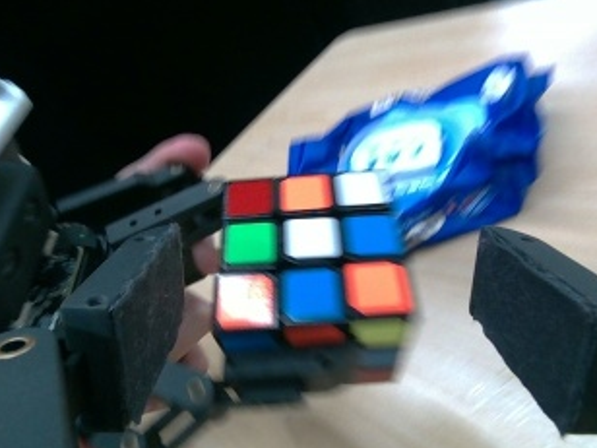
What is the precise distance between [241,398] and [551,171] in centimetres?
24.9

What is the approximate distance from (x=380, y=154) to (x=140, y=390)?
0.887 feet

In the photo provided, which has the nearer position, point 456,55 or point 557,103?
point 557,103

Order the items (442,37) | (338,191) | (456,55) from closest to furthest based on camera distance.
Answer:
(338,191) → (456,55) → (442,37)

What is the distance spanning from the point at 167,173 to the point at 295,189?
0.060 meters

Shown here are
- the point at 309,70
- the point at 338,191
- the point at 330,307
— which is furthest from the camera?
the point at 309,70

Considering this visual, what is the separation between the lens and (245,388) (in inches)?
4.68

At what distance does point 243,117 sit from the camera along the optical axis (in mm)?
1201

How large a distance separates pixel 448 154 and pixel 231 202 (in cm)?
19.7

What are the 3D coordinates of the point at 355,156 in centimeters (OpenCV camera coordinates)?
(4.5, -5.3, 33.1)

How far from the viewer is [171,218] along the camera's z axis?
156 mm

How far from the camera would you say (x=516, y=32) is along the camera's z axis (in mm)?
407

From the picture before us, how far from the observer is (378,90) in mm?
462

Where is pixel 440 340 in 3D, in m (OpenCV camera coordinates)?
(0.077, 0.063, 0.229)

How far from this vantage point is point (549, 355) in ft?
0.240

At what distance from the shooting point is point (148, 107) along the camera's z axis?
0.990 m

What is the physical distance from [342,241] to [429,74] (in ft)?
1.194

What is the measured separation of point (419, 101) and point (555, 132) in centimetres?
9.9

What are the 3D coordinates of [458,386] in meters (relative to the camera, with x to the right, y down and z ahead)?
(0.079, 0.080, 0.208)

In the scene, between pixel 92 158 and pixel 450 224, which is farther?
pixel 92 158

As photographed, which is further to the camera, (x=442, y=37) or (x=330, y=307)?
(x=442, y=37)

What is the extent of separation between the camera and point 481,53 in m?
0.410

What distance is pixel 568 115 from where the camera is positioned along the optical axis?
29.8 centimetres
